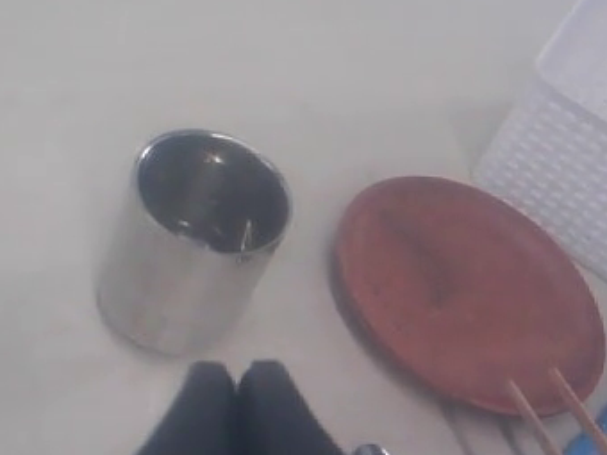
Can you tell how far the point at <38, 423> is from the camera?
35.2cm
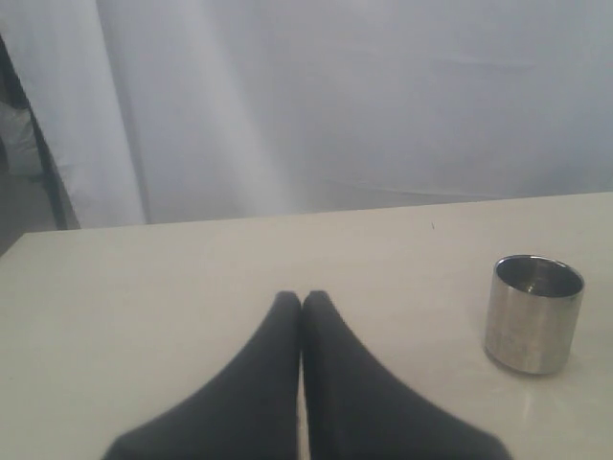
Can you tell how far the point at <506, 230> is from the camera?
70.8cm
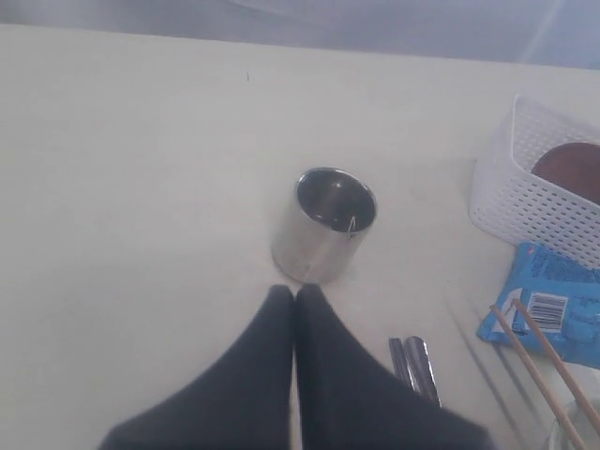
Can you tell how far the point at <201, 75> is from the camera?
57.3cm
